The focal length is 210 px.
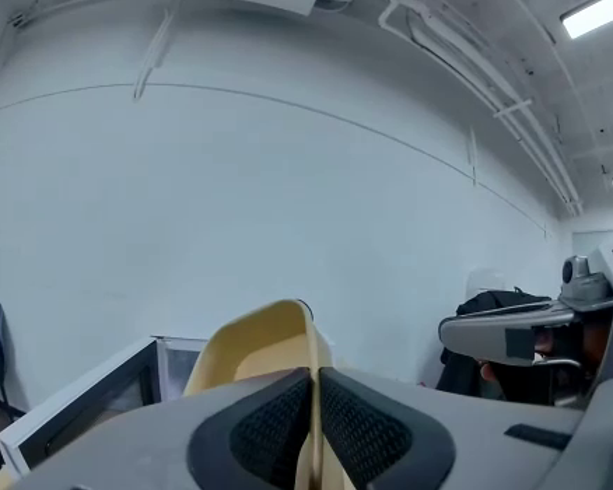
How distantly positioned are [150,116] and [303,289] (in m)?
1.203

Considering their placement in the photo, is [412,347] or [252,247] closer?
[252,247]

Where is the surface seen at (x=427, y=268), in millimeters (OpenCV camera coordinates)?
(839, 149, 1341)

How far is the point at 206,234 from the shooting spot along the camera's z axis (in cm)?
91.9

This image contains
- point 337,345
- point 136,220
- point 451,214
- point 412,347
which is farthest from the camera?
point 451,214

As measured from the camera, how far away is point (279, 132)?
109.0cm

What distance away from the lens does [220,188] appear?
96.0cm

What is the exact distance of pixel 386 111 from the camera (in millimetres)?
1381

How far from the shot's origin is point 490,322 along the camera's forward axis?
10.8 cm

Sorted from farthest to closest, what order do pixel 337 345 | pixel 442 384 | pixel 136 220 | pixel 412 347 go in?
pixel 412 347, pixel 337 345, pixel 136 220, pixel 442 384

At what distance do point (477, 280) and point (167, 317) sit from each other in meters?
2.123

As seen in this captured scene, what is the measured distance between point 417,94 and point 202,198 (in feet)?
6.349

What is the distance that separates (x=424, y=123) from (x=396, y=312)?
1527 mm

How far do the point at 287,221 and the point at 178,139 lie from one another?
0.694 m

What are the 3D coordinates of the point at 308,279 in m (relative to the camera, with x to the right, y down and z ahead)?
(0.011, 0.174, 1.057)

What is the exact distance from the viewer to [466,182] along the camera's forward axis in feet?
5.331

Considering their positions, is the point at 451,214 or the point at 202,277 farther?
the point at 451,214

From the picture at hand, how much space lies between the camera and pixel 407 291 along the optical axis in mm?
1264

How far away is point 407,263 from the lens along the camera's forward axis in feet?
4.211

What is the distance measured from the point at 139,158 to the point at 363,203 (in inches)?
47.45

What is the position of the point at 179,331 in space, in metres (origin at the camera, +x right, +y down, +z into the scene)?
(-0.582, 0.384, 0.833)

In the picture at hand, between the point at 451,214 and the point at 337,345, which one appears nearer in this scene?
the point at 337,345

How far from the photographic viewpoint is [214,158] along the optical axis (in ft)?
3.164
